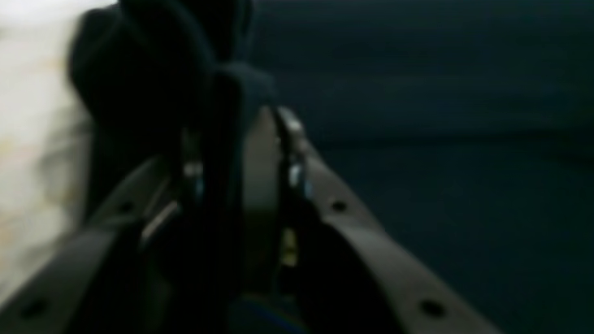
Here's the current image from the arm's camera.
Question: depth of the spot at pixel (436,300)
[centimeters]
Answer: about 6.8 centimeters

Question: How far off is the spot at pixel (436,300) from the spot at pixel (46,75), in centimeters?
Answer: about 18.7 centimeters

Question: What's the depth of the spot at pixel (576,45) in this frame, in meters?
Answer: about 0.255 meters

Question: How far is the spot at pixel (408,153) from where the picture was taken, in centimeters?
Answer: about 21.7 centimeters

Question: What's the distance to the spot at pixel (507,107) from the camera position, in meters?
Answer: about 0.235 meters

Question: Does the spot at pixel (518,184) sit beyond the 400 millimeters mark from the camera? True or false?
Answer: false

